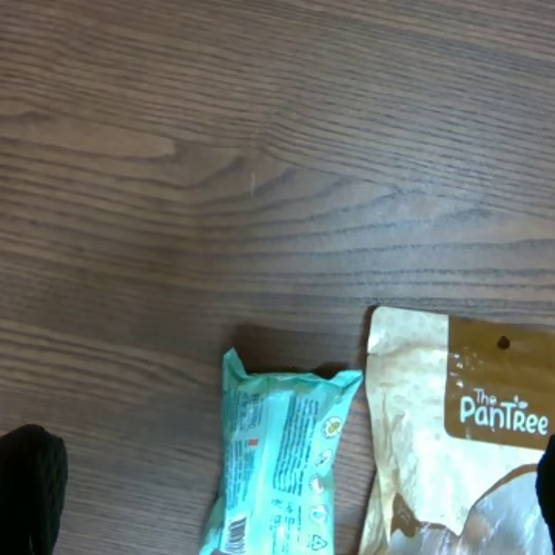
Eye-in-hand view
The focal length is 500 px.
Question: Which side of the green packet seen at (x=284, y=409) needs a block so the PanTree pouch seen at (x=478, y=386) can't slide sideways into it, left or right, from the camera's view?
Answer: right

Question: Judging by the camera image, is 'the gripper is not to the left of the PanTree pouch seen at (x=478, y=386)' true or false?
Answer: false

